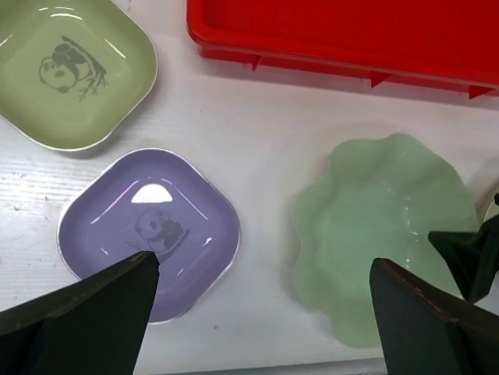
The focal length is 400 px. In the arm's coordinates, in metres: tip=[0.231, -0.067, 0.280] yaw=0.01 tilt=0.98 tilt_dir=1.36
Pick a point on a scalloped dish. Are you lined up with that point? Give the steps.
Scalloped dish: pixel (385, 192)
Where the gripper would land if lowered vertically: (190, 249)
Gap right in the image ≈ 0.226 m
Gap up in the image ≈ 0.069 m
Image right, in the arm's axes = (cos(yaw), sin(yaw)) = (cos(0.01), sin(0.01)) = (1.000, 0.010)
Image up, in the arm's axes = (-sin(yaw), cos(yaw)) = (-0.010, 1.000)
Move = gap right * image right + gap up * image up = 0.226 * (1.000, 0.010) + 0.069 * (-0.010, 1.000) = (0.225, 0.071) m
New position = tip + move = (0.231, -0.067) + (0.225, 0.071) = (0.456, 0.004) m
Distance to move = sqrt(0.225^2 + 0.071^2) = 0.236 m
Lined up (within 0.02 m)? 0.236 >= 0.02, so no
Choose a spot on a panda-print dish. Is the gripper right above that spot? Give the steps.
Panda-print dish: pixel (151, 204)
Where the gripper would land if lowered vertically: (190, 249)
Gap right in the image ≈ -0.040 m
Gap up in the image ≈ 0.044 m
Image right, in the arm's axes = (cos(yaw), sin(yaw)) = (cos(0.01), sin(0.01)) = (1.000, 0.010)
Image up, in the arm's axes = (-sin(yaw), cos(yaw)) = (-0.010, 1.000)
Move = gap right * image right + gap up * image up = -0.040 * (1.000, 0.010) + 0.044 * (-0.010, 1.000) = (-0.040, 0.044) m
New position = tip + move = (0.231, -0.067) + (-0.040, 0.044) = (0.191, -0.023) m
Distance to move = sqrt((-0.040)^2 + 0.044^2) = 0.059 m
Lined up (within 0.02 m)? 0.059 >= 0.02, so no
